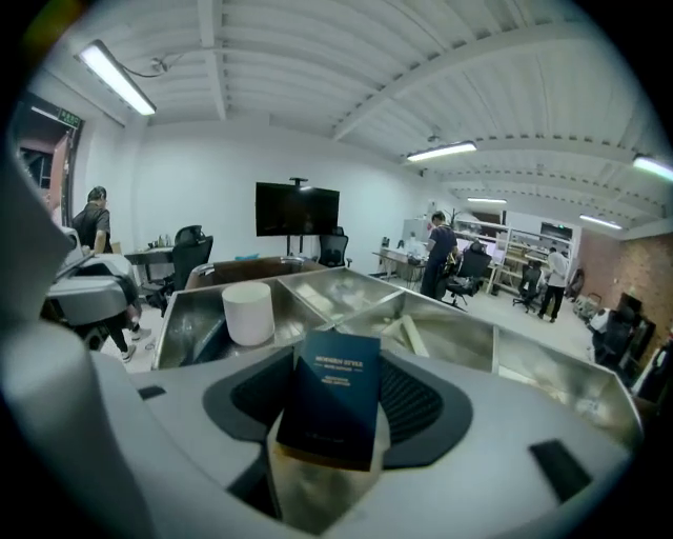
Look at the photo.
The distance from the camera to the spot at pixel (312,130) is 83.2 inches.
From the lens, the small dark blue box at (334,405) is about 3.1 inches away.
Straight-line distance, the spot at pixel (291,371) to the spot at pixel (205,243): 68.7 inches.
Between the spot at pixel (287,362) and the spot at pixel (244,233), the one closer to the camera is the spot at pixel (287,362).
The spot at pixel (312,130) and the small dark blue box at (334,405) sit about 124.1 inches from each other.
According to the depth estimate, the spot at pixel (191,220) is 71.1 inches from the camera.
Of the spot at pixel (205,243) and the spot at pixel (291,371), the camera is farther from the spot at pixel (205,243).
